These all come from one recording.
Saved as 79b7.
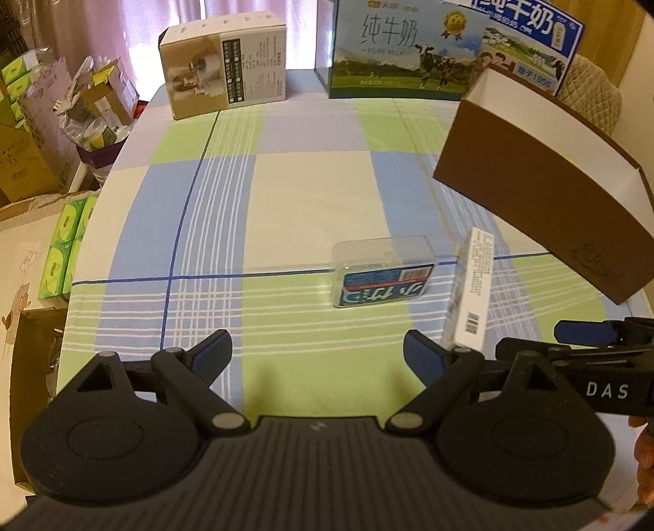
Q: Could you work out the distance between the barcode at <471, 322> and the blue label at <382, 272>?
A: 3.3 inches
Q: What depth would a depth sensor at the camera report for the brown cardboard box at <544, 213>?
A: 11.2 inches
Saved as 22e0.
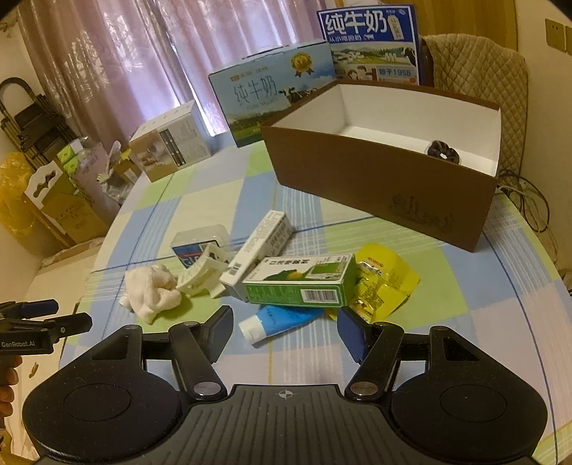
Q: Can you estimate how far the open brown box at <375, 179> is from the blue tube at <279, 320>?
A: 8.1 inches
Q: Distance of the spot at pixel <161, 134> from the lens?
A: 21.8 inches
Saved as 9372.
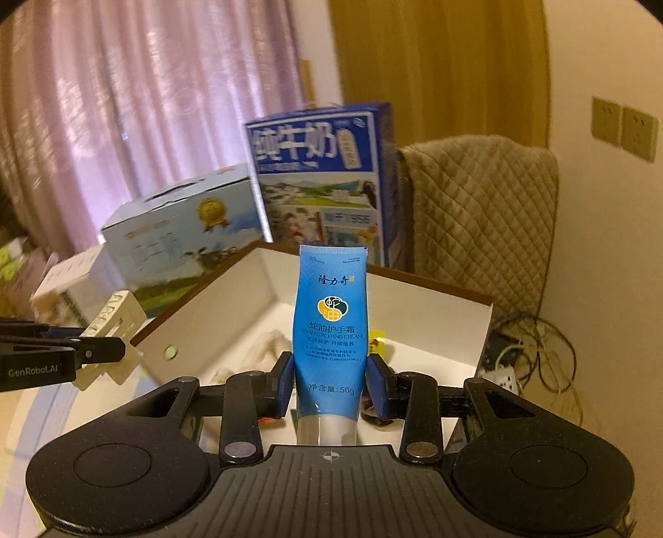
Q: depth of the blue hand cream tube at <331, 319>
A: 5.9 inches
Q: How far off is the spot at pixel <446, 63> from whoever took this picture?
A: 17.8 inches
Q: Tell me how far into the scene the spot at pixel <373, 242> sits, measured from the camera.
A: 19.4 inches
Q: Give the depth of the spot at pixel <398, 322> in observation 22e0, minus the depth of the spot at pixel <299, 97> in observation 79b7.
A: -7.6 inches
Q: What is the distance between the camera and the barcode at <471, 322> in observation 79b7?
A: 8.6 inches
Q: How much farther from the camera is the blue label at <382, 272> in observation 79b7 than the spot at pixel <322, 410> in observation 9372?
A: 4.0 inches
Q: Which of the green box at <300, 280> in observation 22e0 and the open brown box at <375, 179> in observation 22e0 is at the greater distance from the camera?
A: the open brown box
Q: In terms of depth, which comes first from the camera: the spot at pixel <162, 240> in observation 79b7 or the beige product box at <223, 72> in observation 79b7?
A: the spot at pixel <162, 240> in observation 79b7
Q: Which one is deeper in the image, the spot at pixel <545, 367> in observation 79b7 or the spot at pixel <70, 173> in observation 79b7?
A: the spot at pixel <70, 173> in observation 79b7
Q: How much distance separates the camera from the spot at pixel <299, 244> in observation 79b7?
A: 11.7 inches
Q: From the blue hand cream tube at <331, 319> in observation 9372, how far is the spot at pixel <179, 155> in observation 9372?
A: 55.9 inches
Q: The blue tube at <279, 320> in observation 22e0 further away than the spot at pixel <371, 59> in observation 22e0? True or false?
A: false
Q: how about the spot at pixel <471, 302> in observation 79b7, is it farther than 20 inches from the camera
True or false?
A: false
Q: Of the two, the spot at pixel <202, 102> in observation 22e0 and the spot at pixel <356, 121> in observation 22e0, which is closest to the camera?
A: the spot at pixel <356, 121> in observation 22e0
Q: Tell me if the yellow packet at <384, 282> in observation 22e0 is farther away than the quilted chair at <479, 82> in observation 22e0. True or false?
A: false
